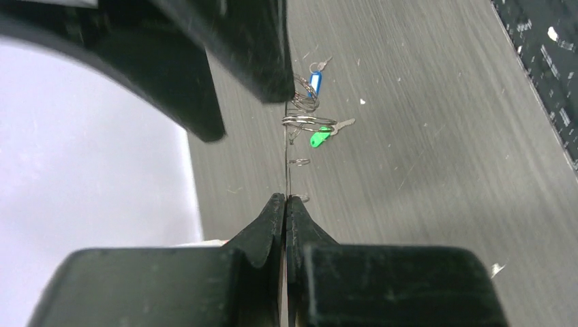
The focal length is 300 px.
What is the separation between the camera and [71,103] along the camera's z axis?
667mm

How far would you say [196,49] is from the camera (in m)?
0.169

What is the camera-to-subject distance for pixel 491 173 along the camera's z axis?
1.121 ft

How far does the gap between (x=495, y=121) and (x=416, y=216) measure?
0.150 metres

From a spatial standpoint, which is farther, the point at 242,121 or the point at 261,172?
the point at 242,121

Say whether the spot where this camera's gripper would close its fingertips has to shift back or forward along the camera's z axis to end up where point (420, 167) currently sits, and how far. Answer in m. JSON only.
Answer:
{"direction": "forward", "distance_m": 0.247}

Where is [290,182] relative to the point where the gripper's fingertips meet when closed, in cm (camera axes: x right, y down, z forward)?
(0.6, 1.4, 40.2)

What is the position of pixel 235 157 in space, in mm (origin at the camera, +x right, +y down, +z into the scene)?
(-122, -18, 675)

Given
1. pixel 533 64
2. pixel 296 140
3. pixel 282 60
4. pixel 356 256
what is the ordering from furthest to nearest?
1. pixel 296 140
2. pixel 533 64
3. pixel 282 60
4. pixel 356 256

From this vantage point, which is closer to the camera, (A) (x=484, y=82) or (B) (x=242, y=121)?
(A) (x=484, y=82)

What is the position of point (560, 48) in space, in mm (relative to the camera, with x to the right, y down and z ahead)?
(283, -121, 304)

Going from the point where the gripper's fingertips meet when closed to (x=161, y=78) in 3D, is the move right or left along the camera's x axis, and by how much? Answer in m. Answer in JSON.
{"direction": "left", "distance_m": 0.065}

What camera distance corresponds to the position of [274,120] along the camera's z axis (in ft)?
1.938

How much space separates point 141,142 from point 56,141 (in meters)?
0.177

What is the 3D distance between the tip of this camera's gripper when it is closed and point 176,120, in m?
0.072

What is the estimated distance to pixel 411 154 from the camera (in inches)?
15.97

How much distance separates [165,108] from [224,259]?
0.138 metres

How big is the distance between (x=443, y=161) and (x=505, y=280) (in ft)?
0.492

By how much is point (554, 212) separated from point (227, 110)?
60.7 cm

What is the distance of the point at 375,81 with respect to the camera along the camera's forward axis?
0.445m

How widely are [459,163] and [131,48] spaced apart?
36.8cm

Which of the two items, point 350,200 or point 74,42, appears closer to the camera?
point 74,42

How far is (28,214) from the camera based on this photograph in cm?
55.0

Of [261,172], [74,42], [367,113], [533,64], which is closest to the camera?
[74,42]

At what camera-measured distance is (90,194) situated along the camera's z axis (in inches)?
24.95

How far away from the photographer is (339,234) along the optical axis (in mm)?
480

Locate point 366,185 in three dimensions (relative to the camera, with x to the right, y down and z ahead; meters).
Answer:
(0.118, 0.031, 0.450)
